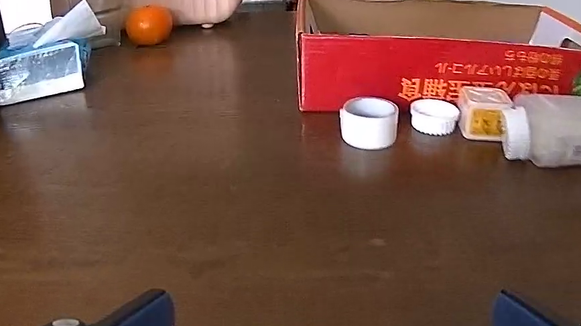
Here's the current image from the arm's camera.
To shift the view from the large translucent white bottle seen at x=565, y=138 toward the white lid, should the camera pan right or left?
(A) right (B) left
B
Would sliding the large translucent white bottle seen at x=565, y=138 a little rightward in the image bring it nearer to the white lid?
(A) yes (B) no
B
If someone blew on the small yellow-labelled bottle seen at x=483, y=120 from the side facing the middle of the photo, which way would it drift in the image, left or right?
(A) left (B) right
B
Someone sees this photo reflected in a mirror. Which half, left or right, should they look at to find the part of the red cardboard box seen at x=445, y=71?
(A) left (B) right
A
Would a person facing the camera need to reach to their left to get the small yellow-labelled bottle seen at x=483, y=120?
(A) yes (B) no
A
